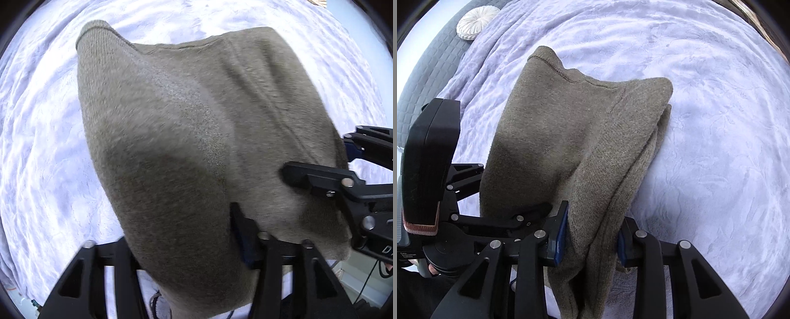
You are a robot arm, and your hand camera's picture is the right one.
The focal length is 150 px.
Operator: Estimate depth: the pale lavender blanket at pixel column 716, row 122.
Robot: approx. 12.3 cm
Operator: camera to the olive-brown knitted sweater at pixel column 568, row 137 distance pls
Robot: approx. 14.5 cm
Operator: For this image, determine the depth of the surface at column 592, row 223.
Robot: approx. 8.7 cm
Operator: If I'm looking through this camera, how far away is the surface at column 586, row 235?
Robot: approx. 8.7 cm
